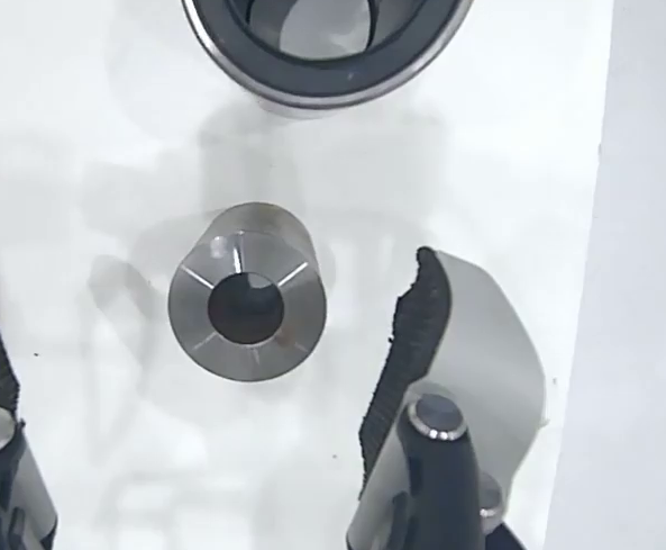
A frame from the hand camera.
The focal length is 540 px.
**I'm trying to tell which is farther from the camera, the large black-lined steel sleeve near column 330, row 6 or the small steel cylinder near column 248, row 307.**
large black-lined steel sleeve

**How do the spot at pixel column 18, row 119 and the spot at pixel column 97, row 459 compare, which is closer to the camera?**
spot at pixel column 18, row 119

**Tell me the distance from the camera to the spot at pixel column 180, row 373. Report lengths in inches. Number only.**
7.1

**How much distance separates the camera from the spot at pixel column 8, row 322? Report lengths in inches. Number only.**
6.8

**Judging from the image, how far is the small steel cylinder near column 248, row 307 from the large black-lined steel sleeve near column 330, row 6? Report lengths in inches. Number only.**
3.6

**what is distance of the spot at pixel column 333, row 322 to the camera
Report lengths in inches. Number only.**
7.0

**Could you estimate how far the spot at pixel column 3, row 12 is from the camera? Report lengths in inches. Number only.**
5.8

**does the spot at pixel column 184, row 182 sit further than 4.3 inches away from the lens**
yes

